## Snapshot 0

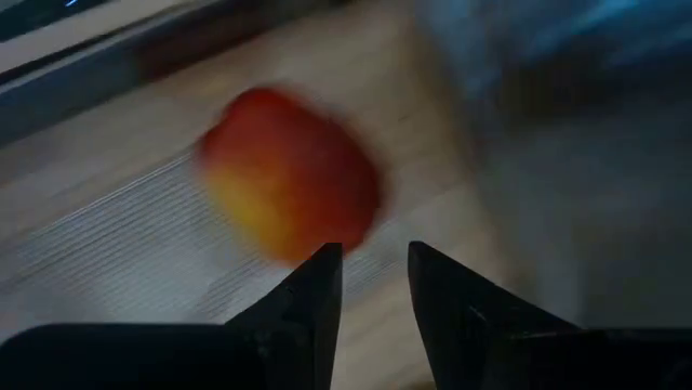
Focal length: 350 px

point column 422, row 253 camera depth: 0.09 metres
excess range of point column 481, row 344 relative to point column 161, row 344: 0.03 metres
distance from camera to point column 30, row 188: 0.17 metres
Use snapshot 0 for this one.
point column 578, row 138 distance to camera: 0.22 metres
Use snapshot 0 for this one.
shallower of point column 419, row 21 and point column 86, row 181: point column 86, row 181
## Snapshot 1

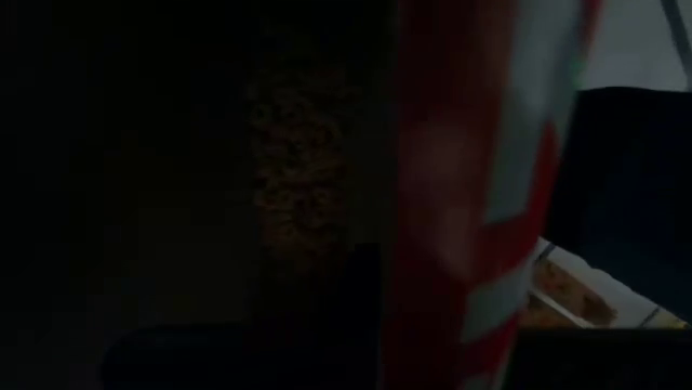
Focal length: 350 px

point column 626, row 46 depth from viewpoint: 1.60 metres
